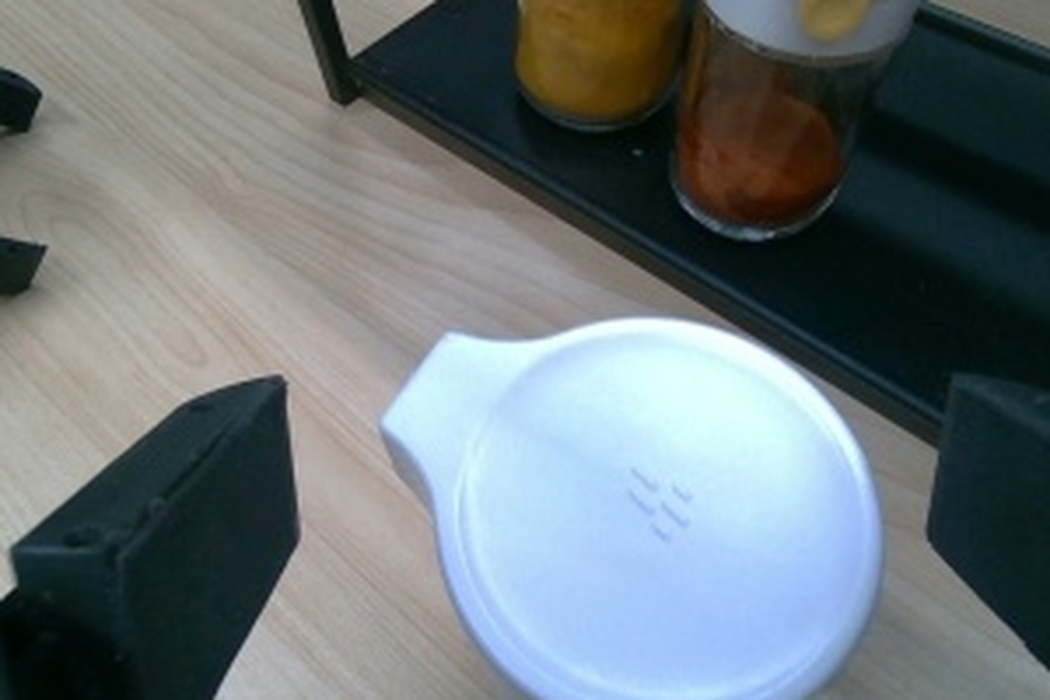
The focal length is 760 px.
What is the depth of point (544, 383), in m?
0.11
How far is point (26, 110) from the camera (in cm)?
32.2
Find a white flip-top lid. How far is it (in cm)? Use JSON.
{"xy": [656, 523], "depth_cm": 10.0}
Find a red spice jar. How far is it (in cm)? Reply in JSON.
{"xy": [768, 131], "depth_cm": 22.7}
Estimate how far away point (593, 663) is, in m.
0.09
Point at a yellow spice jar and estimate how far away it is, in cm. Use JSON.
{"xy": [603, 26], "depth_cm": 26.2}
